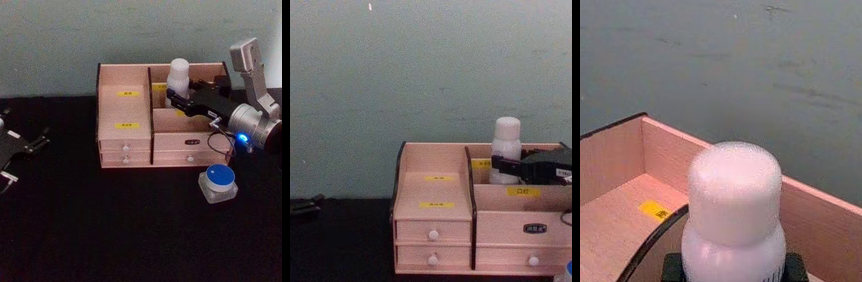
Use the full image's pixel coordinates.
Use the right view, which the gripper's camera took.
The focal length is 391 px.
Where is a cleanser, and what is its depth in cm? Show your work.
Location: (734, 244)
Edges: (681, 245), (785, 244)
Apparent span = sqrt((785 - 681)^2 + (245 - 244)^2) = 104 px
Real span: about 3.9 cm
Distance from the camera = focal length * real span / apparent span = 391 * 3.9 / 104 = 14.7 cm
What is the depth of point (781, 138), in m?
0.340
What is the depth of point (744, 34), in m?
0.322
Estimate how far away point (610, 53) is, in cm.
44.0
